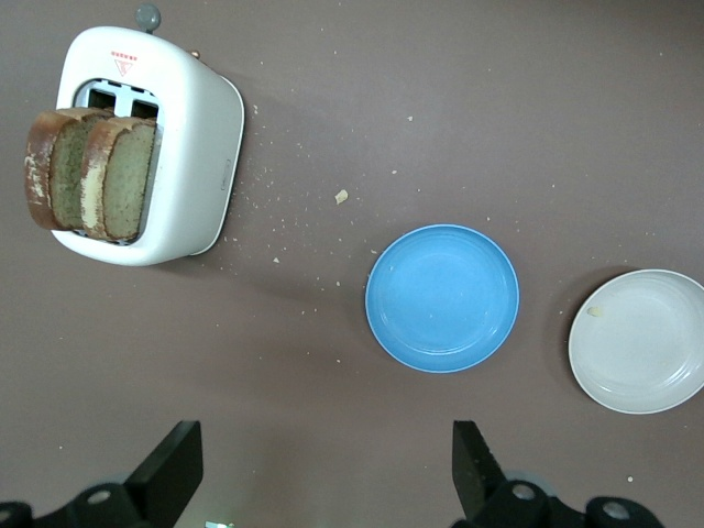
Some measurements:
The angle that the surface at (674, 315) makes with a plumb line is 75 deg.
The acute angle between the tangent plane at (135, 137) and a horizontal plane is 89 deg.
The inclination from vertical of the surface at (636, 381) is 77 deg.
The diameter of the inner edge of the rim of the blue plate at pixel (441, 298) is 7 inches.
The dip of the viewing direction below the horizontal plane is 81 deg.
